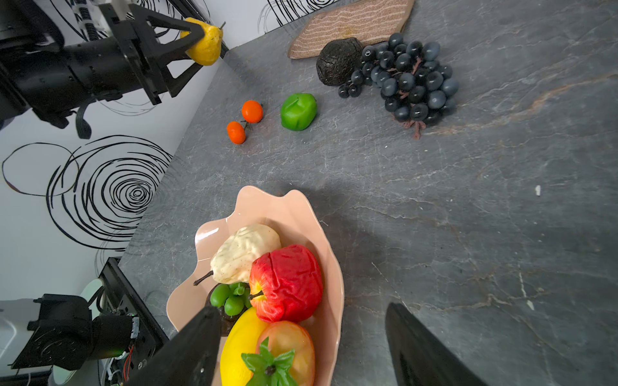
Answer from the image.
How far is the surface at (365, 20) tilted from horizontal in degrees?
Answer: 1 deg
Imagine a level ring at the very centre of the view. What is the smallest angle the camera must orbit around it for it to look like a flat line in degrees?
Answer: 51 deg
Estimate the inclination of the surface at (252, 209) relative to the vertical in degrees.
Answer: 42 deg
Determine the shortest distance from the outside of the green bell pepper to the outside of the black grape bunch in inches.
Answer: 1.5 inches
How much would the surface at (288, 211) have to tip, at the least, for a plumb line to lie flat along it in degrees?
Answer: 41 deg
